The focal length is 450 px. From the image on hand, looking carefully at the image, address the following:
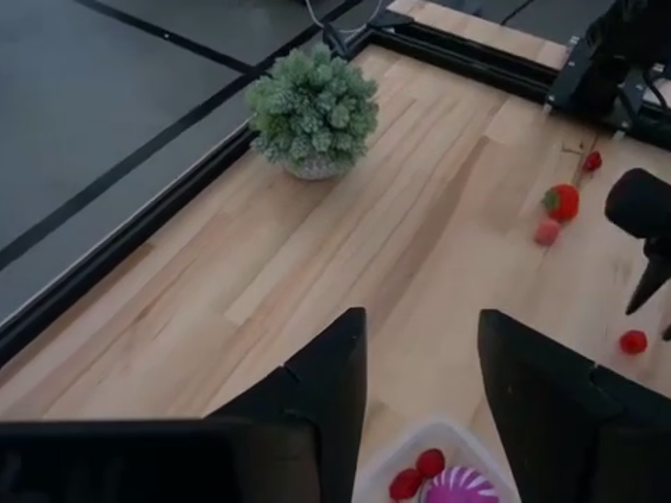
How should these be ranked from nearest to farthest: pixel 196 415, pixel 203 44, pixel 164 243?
pixel 196 415, pixel 164 243, pixel 203 44

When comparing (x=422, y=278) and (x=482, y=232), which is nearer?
(x=422, y=278)

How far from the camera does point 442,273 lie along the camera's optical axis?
19.10 inches

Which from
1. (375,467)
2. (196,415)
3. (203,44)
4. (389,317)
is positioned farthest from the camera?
(203,44)

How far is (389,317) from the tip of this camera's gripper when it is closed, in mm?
351

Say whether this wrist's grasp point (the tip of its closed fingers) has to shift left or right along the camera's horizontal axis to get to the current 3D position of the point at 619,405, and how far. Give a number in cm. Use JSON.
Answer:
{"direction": "right", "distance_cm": 1.7}

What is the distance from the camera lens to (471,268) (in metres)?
0.487

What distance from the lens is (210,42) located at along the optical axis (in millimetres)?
2410

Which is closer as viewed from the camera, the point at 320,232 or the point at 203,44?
the point at 320,232

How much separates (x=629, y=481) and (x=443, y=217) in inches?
19.64

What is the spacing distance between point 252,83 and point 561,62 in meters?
1.728

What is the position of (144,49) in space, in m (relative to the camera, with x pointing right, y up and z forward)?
(-0.942, 1.005, 2.353)

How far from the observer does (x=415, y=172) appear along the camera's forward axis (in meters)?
0.578

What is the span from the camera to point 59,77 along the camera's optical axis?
220.1cm

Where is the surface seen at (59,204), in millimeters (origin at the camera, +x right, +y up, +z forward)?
(-994, 169, 1741)

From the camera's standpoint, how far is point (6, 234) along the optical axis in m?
1.661

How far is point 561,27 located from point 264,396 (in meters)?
3.097

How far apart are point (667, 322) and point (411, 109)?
427mm

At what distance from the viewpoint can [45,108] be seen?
2068 mm

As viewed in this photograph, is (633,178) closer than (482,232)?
Yes

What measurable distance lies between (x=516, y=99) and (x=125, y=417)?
2.134 ft

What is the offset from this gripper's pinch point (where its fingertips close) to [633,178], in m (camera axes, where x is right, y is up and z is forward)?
(0.212, 0.078, 0.224)

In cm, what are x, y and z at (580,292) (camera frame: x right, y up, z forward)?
(26.6, -4.5, 46.4)

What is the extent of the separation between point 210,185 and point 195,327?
194 millimetres

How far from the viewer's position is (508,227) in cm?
52.2

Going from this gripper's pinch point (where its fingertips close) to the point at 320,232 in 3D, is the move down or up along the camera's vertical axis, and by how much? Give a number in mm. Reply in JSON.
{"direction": "up", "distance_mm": 41}

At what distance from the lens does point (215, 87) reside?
217.9 centimetres
